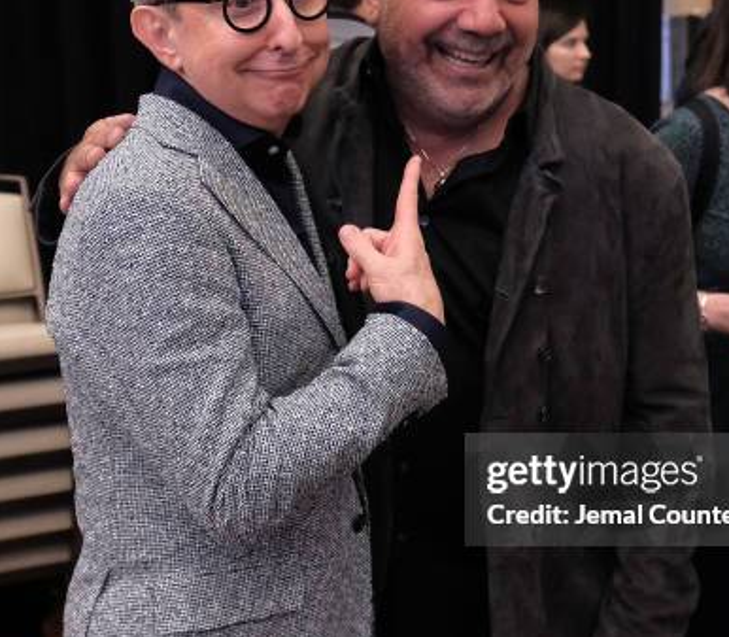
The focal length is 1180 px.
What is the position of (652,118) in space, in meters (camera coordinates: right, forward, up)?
(1.05, 4.33, 0.73)

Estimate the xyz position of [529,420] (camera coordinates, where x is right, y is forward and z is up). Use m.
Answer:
(0.20, 1.43, -0.12)

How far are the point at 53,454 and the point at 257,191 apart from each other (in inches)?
77.1

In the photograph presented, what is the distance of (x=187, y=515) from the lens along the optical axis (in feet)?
3.56

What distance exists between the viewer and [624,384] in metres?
1.50

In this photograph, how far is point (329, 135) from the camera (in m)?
1.49

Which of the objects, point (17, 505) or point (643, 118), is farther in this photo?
point (643, 118)

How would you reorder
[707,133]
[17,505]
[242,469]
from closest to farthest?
1. [242,469]
2. [707,133]
3. [17,505]

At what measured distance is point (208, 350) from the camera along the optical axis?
39.6 inches

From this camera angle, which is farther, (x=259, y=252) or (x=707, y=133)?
(x=707, y=133)

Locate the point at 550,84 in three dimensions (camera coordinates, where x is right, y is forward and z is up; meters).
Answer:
(0.24, 1.50, 0.30)

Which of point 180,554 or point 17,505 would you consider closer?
point 180,554

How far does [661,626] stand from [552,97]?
0.68m

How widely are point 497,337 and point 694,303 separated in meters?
0.28

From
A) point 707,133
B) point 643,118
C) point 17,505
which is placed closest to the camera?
point 707,133

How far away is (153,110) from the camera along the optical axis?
114cm

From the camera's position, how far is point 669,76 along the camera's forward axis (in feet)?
15.0

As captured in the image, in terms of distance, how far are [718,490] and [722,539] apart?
3.7 inches

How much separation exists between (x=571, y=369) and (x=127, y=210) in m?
0.64

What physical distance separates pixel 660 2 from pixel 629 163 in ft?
10.4

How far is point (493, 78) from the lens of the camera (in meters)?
1.44

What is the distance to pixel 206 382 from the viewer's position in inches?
39.3

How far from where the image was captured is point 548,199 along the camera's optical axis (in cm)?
141
